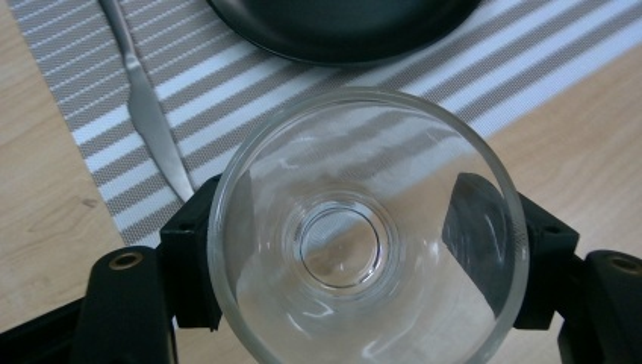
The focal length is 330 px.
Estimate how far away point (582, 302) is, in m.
0.07
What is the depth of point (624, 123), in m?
0.22
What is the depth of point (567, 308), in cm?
7.1
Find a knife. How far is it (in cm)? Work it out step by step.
Pixel: (146, 114)
Edge pixels: (127, 106), (155, 95)
Size in the image = sqrt((155 - 127)^2 + (106 - 95)^2) = 30 px
True size ≈ 2.1 cm
Depth = focal length * true size / size in the image = 330 * 2.1 / 30 = 23.1 cm
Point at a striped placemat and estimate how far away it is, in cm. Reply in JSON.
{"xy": [529, 44], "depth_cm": 23.3}
